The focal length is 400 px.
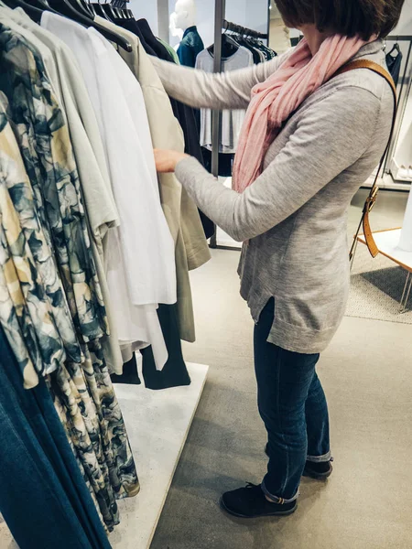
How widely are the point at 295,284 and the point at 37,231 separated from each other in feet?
1.79

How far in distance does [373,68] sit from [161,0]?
209cm

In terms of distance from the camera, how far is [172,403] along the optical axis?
1.66m

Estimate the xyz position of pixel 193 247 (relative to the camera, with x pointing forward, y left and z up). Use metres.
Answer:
(1.15, 0.04, 0.08)

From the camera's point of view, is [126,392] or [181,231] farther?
[126,392]

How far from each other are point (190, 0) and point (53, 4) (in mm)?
2387

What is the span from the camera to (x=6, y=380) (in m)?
0.69

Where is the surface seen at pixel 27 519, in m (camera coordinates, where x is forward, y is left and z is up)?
(0.83, 0.37, -0.51)

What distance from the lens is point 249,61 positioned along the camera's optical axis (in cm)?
287

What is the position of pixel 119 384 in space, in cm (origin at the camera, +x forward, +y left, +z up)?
(174, 38, -48)

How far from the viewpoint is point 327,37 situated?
0.73m

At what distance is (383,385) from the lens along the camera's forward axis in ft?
6.23

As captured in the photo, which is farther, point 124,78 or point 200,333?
point 200,333

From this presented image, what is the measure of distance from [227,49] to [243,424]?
2.62 metres

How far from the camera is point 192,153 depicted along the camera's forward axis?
1366mm

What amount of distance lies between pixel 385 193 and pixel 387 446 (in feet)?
11.7

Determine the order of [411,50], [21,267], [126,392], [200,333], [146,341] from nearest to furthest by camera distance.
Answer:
[21,267] → [146,341] → [126,392] → [200,333] → [411,50]

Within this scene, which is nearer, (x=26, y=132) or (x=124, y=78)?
(x=26, y=132)

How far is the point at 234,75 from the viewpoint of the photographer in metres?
1.08

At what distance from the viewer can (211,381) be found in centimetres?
193

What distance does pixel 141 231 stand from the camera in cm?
87

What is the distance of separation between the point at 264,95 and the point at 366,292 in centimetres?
211

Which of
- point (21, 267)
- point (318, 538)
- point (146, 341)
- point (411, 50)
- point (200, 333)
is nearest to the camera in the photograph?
point (21, 267)
